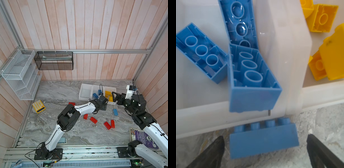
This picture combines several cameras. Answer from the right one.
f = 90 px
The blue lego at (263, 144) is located 8 mm from the end effector's fingertips.
